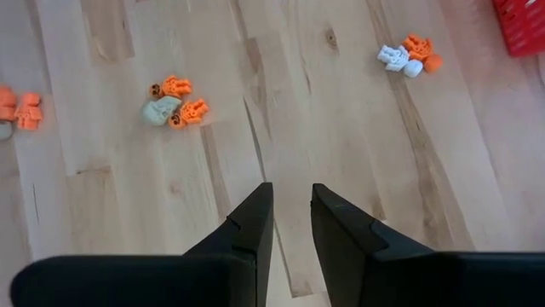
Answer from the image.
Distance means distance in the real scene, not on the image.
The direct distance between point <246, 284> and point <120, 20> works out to 28.8 centimetres.
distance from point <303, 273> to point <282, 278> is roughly 1.8 centimetres
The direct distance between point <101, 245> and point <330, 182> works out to 20.6 centimetres.
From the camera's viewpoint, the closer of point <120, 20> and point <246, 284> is point <246, 284>.
